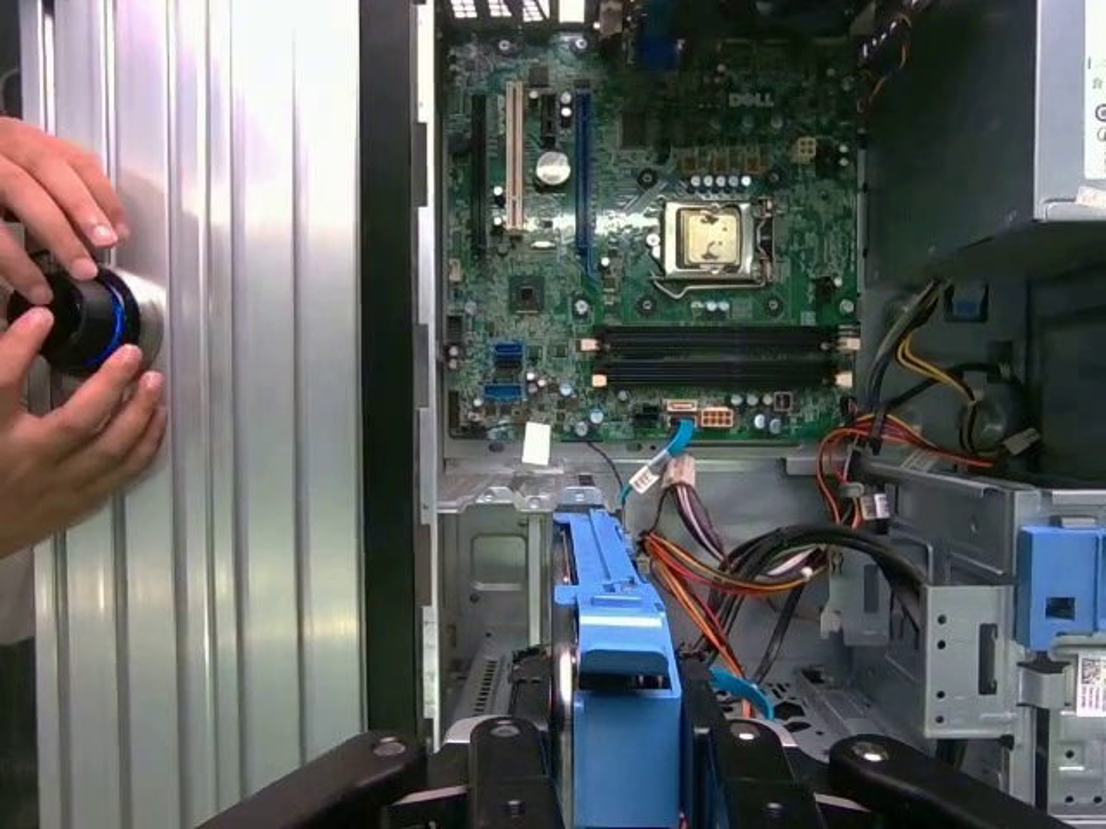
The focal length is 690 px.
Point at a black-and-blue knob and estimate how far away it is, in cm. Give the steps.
Pixel: (87, 320)
Edge pixels: (91, 282), (91, 373)
Size in pixels = 373 - 282 = 91 px
Actual size ≈ 5.3 cm
Distance from the camera = focal length × actual size / size in pixels = 690 × 5.3 / 91 = 40.2 cm
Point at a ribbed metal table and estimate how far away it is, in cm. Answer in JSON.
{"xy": [242, 432], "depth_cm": 43.4}
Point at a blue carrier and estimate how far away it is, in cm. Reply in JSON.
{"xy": [614, 665], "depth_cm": 13.0}
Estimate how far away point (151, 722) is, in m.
0.436
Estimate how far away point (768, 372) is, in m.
0.403
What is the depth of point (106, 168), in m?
0.426
